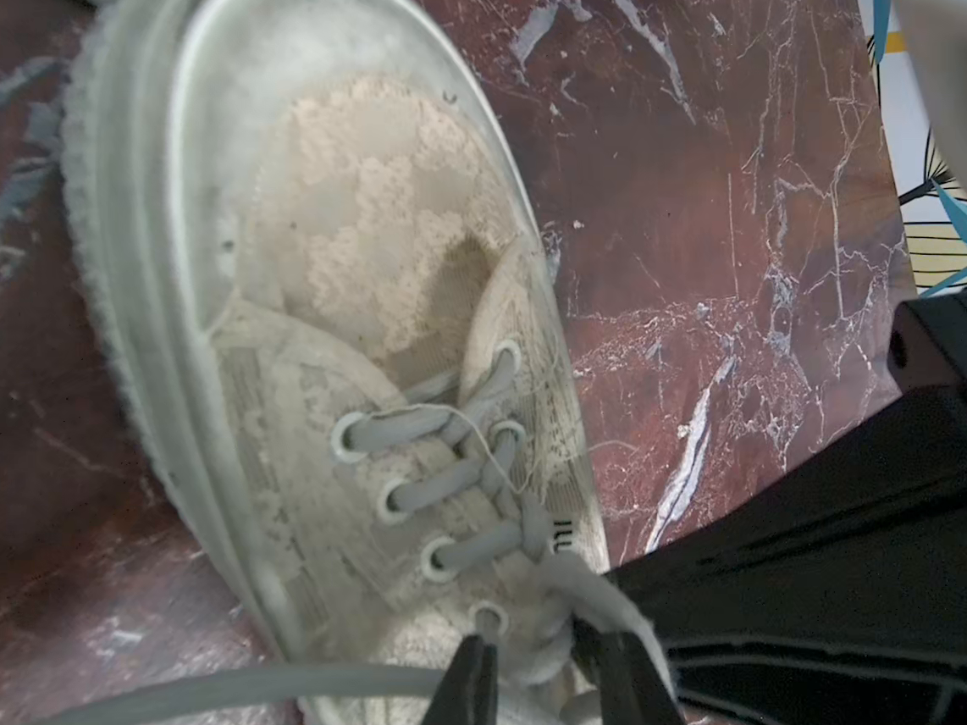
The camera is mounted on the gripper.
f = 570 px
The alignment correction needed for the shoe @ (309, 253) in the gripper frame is 0.047 m left and 0.050 m up.
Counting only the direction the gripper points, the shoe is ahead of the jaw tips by 0.045 m.
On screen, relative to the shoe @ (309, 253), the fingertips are lower.
